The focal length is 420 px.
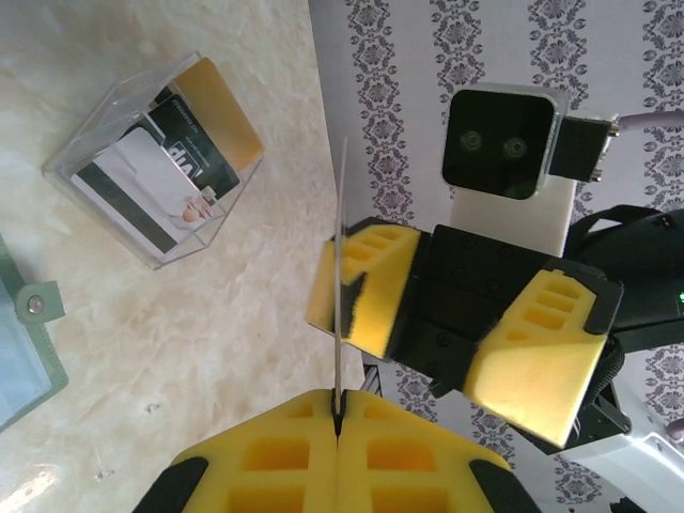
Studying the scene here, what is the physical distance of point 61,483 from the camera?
0.250m

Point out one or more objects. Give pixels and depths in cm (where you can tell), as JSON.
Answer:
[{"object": "clear box", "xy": [160, 231]}, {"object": "black VIP card", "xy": [339, 289]}, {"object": "card holder", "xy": [21, 364], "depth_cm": 22.6}]

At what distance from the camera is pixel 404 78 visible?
672 millimetres

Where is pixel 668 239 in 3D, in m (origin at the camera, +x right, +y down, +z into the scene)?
(0.165, -0.010, 0.206)

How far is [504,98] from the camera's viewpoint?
0.534ft

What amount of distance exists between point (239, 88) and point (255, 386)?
0.319 metres

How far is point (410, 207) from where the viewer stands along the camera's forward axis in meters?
0.714

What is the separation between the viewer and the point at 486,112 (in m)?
0.168

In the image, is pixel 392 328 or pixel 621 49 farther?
pixel 621 49

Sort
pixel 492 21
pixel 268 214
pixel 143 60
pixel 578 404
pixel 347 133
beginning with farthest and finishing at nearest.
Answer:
pixel 347 133 → pixel 492 21 → pixel 268 214 → pixel 143 60 → pixel 578 404

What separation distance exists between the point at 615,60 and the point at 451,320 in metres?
0.582

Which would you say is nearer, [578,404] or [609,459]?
[578,404]

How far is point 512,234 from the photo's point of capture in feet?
0.607

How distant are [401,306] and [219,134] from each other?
0.218m

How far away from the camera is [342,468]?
63 millimetres

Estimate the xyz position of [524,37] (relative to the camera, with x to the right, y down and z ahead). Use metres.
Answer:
(0.272, -0.320, 0.599)

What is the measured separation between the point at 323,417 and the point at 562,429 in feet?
0.249

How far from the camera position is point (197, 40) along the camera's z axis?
39.1 centimetres
